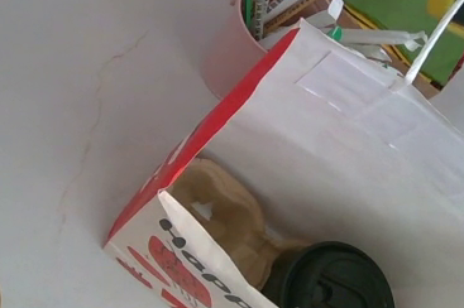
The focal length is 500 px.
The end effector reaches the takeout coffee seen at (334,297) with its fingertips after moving 64 millimeters right, 197 millimeters down and 173 millimeters forward.
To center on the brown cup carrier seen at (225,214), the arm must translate left.
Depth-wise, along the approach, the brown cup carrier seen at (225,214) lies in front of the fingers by 280 millimeters.
